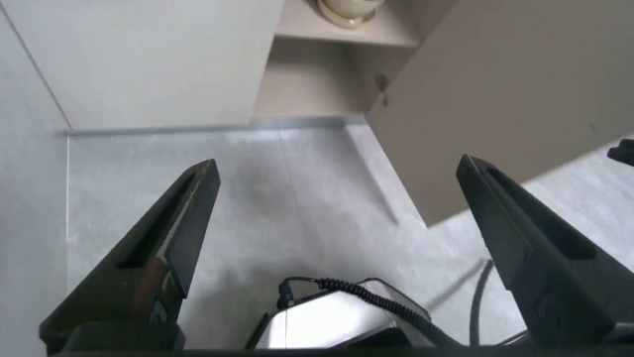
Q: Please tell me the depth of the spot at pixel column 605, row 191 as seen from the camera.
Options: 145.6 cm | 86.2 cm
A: 145.6 cm
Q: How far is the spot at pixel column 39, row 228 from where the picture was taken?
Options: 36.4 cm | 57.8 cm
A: 57.8 cm
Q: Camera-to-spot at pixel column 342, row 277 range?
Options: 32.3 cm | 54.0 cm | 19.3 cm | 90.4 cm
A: 90.4 cm
